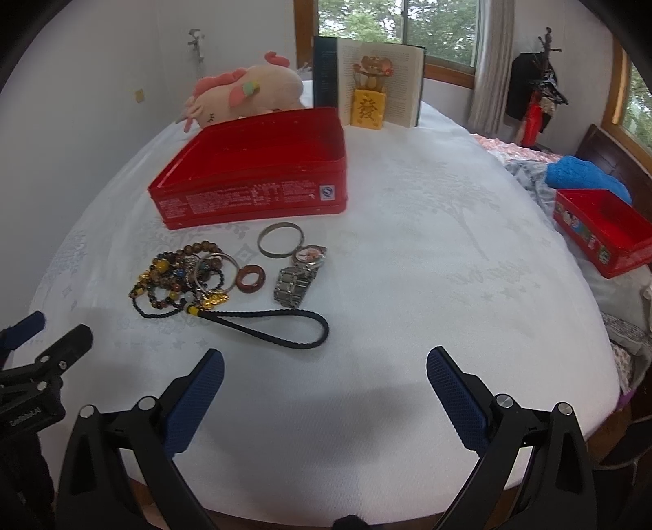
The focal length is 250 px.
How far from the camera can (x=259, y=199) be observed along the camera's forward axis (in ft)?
0.858

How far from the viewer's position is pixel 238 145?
16.18 inches

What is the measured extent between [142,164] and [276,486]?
0.718m

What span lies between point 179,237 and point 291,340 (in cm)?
20.5

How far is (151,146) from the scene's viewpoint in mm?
564

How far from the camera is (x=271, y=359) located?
180 millimetres

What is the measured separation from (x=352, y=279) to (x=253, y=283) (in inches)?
3.57

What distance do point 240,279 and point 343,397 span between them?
5.58 inches

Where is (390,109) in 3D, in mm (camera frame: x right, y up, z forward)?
(148, 389, 472)

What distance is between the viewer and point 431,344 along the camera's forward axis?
0.179m

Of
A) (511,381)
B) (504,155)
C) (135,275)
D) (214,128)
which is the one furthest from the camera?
(504,155)

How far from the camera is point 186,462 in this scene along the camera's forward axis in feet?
0.412

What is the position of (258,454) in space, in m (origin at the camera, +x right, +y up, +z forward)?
(-0.047, -0.121, 0.134)

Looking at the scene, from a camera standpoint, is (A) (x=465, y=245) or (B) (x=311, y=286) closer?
(B) (x=311, y=286)

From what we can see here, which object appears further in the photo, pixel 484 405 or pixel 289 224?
pixel 289 224

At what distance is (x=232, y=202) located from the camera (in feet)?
0.862

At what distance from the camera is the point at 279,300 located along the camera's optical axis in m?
0.210
